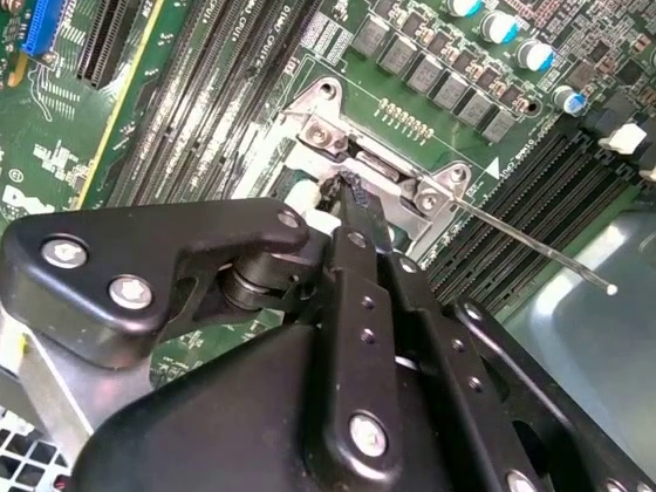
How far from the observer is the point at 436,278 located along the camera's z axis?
193 millimetres

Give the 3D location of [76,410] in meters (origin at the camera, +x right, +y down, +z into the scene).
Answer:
(-0.035, 0.023, 0.064)

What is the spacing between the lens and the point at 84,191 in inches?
5.43

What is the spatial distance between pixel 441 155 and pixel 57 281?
134 mm

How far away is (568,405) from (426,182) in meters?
0.09

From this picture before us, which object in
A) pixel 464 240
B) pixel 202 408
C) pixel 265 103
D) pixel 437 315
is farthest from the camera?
pixel 464 240

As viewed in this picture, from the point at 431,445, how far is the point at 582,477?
0.03 m

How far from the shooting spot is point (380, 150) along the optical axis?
0.523 feet

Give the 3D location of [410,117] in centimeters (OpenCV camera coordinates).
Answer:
(2.8, -4.4, 16.0)

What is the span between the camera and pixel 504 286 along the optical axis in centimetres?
19.5

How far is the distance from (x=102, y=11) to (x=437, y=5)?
101 millimetres

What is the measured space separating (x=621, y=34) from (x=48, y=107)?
0.627 feet

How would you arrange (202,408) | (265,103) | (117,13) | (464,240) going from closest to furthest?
(202,408) → (117,13) → (265,103) → (464,240)

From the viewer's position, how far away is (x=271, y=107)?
157 mm

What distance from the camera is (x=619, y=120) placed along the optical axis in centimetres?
14.3

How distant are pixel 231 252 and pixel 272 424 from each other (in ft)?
0.14

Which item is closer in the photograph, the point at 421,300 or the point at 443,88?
the point at 421,300

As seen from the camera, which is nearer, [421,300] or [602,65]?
[421,300]

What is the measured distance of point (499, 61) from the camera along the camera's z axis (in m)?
0.15

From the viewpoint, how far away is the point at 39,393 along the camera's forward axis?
0.07m

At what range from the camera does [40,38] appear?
0.14 meters

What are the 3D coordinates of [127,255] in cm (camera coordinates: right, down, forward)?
(-3.4, 0.2, 7.8)

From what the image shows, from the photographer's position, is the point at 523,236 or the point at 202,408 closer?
the point at 202,408
